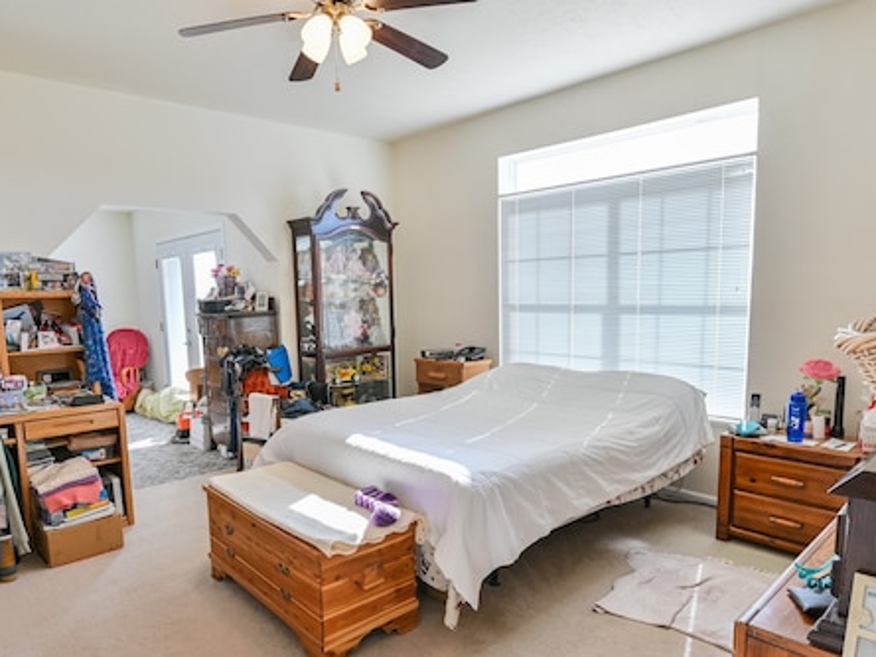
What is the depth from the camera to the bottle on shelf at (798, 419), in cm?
287.3
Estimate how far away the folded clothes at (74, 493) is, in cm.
306.9
